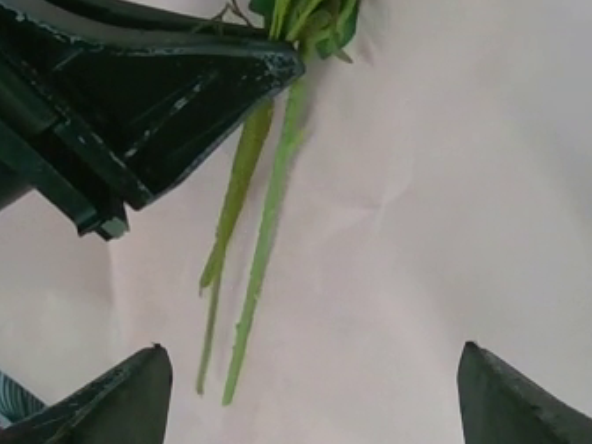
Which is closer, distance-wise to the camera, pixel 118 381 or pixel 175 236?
pixel 118 381

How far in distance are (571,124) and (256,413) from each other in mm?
245

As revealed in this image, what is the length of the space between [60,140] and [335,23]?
0.375 feet

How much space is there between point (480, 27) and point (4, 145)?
16.3 cm

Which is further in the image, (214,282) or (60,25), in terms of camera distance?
(214,282)

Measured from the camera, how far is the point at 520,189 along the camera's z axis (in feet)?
0.75

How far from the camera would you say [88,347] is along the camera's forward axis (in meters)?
0.51

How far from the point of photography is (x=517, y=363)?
9.28 inches

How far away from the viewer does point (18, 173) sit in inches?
9.88

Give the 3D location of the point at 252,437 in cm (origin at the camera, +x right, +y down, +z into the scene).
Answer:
(-2.4, 12.3, 38.9)

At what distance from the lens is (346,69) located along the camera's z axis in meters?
0.29

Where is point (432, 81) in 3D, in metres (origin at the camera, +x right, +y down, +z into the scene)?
(0.050, -0.051, 0.254)

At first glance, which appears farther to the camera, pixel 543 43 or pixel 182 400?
pixel 182 400

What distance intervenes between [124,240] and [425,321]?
0.29 meters

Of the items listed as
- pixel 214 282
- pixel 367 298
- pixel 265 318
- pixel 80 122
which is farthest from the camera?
pixel 214 282

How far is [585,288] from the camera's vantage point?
0.21 meters

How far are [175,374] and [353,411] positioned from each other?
0.18 m

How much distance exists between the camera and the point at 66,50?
9.00 inches

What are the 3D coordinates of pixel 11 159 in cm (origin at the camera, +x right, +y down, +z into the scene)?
(-9.5, -2.1, 23.7)

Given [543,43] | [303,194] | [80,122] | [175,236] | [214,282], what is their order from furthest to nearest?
1. [175,236]
2. [214,282]
3. [303,194]
4. [80,122]
5. [543,43]

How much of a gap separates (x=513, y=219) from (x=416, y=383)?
0.09 m

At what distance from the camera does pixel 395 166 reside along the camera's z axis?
0.27 meters

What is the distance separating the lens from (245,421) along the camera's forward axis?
1.287 ft
